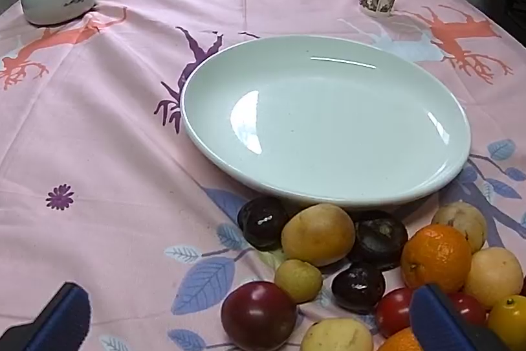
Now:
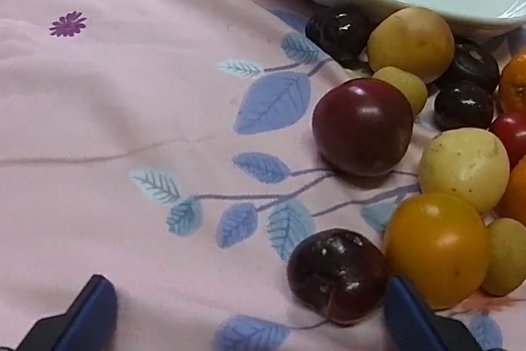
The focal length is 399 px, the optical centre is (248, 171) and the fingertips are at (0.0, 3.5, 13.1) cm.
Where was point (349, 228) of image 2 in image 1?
out of view
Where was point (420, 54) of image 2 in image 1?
[316, 249]
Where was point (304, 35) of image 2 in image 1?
[235, 223]
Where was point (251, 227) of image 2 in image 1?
out of view
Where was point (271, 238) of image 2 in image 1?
out of view
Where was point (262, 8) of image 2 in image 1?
[207, 194]
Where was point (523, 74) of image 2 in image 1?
[416, 253]
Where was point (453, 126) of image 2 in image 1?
[342, 306]
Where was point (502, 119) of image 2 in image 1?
[391, 295]
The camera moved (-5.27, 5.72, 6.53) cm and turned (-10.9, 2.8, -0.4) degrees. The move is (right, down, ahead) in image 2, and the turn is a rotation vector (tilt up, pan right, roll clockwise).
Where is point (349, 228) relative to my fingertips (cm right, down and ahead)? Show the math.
In image 1: out of view, so can't triangulate
Depth ≈ 14.5 cm
Right of the camera = (x − centre x) × depth ÷ focal length = (349 − 248) × 14.5 ÷ 399 = 3.7 cm
Down from the camera = (y − centre y) × depth ÷ focal length = (228 − 171) × 14.5 ÷ 399 = 2.1 cm
From the fingertips = (right, down, depth) − fingertips = (3.7, 2.1, 14.5) − (0.0, 3.5, 13.1) = (3.7, -1.4, 1.4) cm
Between the fingers? no
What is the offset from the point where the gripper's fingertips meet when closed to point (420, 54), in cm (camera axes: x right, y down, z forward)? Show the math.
In image 1: (316, 249)
Lens distortion: too large to triangulate
Depth ≈ 17.1 cm
Right of the camera ≈ 8.2 cm
Down from the camera ≈ -5.6 cm
From the fingertips = (right, down, depth) − fingertips = (8.2, -5.6, 17.1) − (0.0, 3.5, 13.1) = (8.2, -9.1, 4.0) cm
Between the fingers? no
